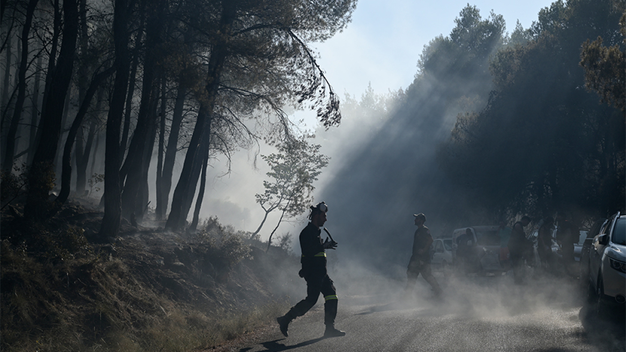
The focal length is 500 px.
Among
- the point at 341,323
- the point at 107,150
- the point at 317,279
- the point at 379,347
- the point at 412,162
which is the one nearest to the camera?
the point at 379,347

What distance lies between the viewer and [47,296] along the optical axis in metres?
6.63

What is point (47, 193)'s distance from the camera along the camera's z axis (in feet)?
29.4

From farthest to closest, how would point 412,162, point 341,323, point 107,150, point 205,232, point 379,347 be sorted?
point 412,162 > point 205,232 > point 107,150 > point 341,323 > point 379,347

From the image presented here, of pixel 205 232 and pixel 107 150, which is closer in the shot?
pixel 107 150

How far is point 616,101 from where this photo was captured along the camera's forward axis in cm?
1198

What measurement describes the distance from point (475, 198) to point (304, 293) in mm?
17416

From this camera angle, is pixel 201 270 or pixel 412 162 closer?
pixel 201 270

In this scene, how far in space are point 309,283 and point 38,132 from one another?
14.6 meters

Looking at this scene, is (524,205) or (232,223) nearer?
(524,205)

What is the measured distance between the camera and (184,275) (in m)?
10.5

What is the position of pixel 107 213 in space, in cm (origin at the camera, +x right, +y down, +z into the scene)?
(-425, 78, 1034)

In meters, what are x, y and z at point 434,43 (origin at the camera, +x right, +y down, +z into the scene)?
(16.11, -17.53, 65.81)

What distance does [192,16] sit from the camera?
11.6 metres

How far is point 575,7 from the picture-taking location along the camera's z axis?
2581cm

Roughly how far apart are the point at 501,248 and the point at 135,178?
39.2 ft

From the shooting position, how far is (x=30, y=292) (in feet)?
21.1

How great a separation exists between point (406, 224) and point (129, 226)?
1285 inches

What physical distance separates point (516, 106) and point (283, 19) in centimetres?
1861

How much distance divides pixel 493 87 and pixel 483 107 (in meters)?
8.28

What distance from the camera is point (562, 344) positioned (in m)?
5.60

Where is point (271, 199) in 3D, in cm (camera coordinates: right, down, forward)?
(-188, 106, 2259)

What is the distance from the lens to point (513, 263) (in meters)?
13.5
